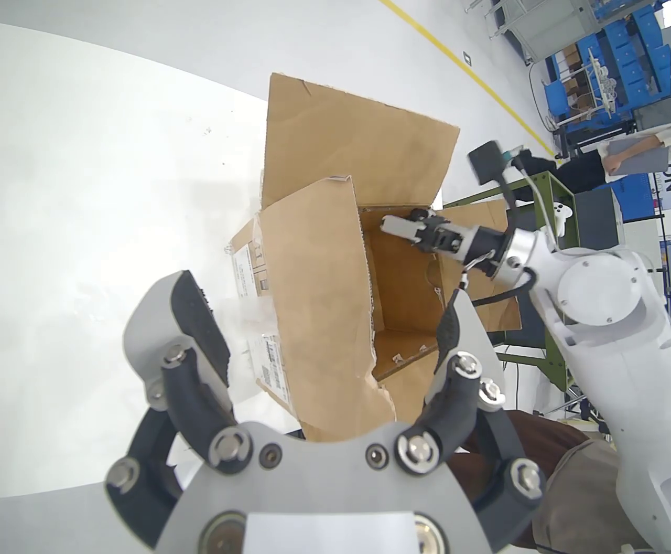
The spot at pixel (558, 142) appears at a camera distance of 3575 mm.
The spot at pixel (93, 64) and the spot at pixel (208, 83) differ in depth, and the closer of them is the spot at pixel (93, 64).
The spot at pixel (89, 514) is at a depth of 275 mm.
